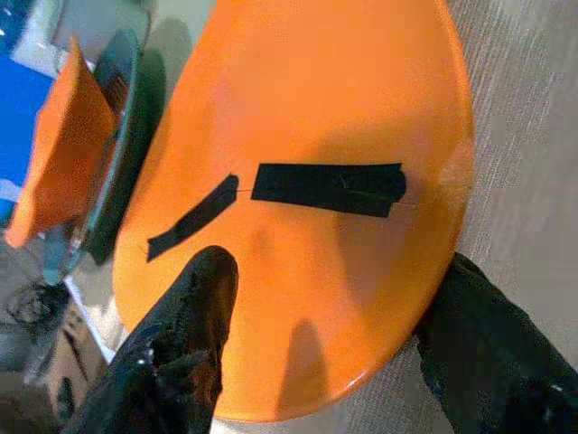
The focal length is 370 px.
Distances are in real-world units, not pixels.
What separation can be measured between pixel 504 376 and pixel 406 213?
0.131ft

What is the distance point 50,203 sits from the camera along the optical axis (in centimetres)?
28.5

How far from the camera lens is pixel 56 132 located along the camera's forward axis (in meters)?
0.27

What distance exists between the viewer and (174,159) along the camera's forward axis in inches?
9.19

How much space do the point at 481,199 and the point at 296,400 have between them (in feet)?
0.25

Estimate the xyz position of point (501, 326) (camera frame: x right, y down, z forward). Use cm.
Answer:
(3.8, 2.0, 6.6)

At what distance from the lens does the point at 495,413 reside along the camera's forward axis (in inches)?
2.51

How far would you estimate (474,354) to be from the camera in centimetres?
6.9

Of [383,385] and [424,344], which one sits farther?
[383,385]

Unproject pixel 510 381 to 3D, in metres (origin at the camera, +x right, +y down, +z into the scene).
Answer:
(0.037, 0.028, 0.061)

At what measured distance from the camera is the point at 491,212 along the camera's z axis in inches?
3.99

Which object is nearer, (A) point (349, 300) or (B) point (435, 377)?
(B) point (435, 377)

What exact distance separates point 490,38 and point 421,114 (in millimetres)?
41

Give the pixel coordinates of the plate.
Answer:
(308, 135)

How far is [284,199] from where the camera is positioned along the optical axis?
5.50 inches

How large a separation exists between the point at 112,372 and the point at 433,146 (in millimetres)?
83

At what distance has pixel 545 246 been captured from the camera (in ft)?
0.31

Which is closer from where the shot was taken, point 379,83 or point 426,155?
point 426,155
